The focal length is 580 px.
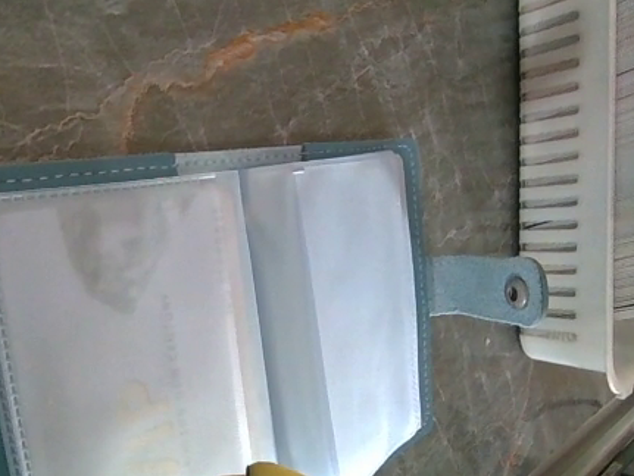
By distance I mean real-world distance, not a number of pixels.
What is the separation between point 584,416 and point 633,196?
167 millimetres

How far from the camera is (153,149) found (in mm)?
127

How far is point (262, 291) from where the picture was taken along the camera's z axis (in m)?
0.137

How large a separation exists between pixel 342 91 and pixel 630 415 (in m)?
0.376

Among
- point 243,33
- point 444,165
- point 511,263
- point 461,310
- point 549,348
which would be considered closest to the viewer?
point 243,33

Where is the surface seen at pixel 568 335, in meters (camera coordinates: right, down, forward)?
(0.108, 0.043, 0.259)

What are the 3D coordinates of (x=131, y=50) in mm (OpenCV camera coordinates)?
(-40, -40, 124)

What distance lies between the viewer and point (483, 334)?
253mm

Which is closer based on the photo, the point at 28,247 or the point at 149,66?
the point at 28,247

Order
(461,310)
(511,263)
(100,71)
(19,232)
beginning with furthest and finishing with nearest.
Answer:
(461,310) → (511,263) → (100,71) → (19,232)

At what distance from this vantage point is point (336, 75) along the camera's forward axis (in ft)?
0.586

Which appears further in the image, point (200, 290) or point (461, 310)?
point (461, 310)

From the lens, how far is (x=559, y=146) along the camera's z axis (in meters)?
0.266

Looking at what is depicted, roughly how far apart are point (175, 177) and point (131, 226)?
15 millimetres

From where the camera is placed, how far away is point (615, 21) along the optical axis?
0.249 m

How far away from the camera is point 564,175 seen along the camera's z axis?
0.866 feet

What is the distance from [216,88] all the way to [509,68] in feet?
0.581

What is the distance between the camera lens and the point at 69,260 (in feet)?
0.331

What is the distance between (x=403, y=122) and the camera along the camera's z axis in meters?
0.208

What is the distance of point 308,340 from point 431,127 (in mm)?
109

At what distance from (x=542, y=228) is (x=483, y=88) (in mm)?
68

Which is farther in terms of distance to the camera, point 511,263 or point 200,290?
point 511,263

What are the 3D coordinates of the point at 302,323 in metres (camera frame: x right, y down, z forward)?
(-0.004, 0.022, 0.146)
